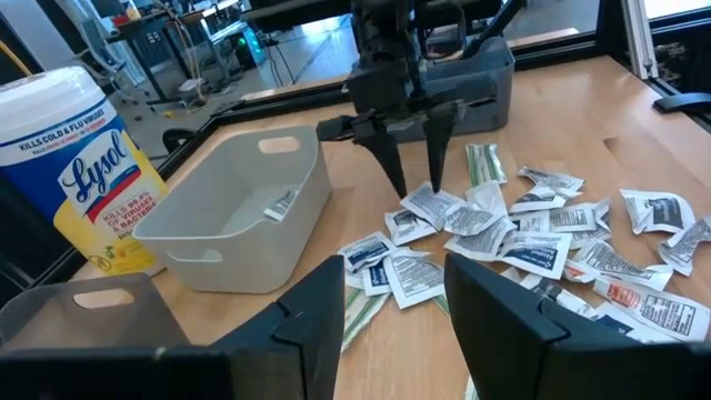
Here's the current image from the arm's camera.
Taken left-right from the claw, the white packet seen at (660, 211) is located 9.1 inches to the right.
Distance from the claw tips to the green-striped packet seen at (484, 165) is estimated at 13.0 inches.
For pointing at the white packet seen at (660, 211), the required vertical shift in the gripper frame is down.
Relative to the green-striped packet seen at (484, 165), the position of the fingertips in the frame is lower.
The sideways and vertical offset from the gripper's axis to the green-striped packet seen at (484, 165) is 5.2 inches to the right and 1.7 inches down.
